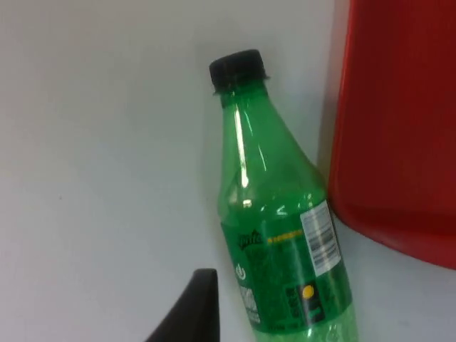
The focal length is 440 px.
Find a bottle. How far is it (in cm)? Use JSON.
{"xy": [278, 226], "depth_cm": 21.4}
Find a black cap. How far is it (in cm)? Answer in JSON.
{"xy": [243, 67], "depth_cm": 22.1}
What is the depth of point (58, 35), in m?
0.239
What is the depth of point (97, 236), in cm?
25.2
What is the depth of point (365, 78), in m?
0.272
